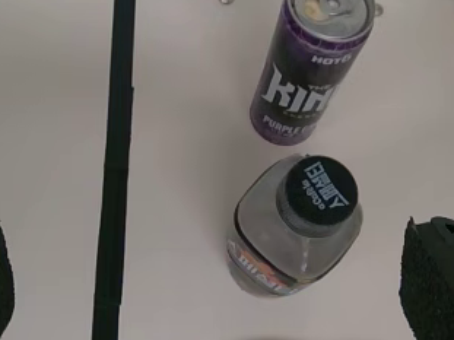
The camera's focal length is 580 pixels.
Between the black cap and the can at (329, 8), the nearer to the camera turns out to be the black cap.
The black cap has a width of 1.4 inches.
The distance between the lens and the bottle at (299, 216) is 11.2 inches.
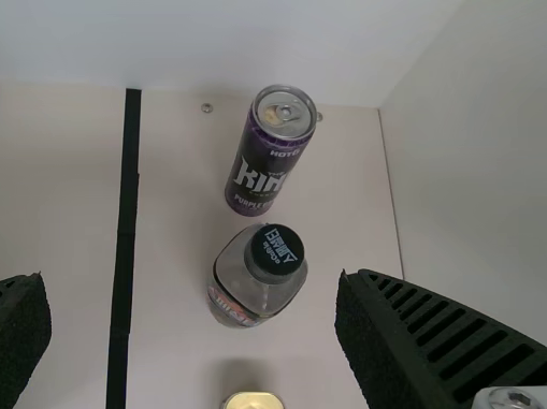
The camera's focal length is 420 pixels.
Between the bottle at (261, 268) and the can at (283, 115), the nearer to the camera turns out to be the bottle.
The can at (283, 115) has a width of 2.0 inches.
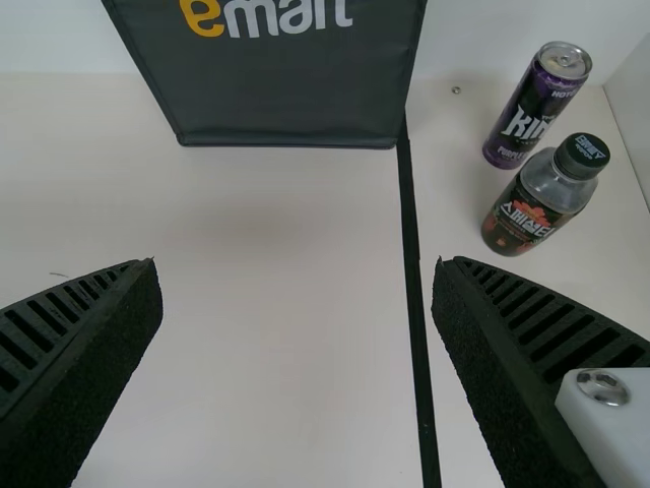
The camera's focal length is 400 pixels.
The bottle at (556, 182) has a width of 2.5 inches.
